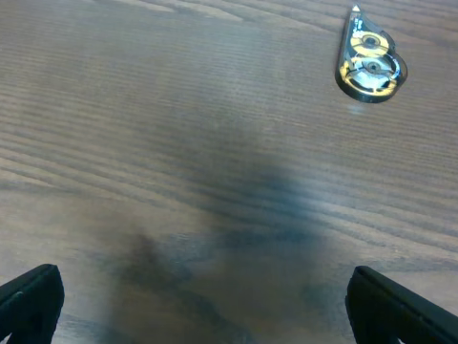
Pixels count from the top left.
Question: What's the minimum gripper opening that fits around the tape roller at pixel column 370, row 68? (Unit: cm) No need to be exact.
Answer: 6

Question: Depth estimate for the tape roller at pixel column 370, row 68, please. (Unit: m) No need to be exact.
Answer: 0.22

